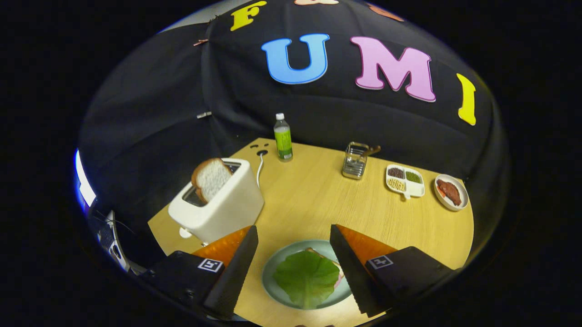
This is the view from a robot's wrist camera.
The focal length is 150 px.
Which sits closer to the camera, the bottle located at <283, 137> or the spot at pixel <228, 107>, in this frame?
That's the bottle located at <283, 137>.
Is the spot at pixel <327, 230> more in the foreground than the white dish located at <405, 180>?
Yes
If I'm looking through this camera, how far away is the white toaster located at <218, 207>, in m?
0.225 m or so.
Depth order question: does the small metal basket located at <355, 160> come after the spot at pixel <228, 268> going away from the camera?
Yes
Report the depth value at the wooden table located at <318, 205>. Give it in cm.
It's 41.0 cm away.
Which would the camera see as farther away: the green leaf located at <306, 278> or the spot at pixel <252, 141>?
I think the spot at pixel <252, 141>.
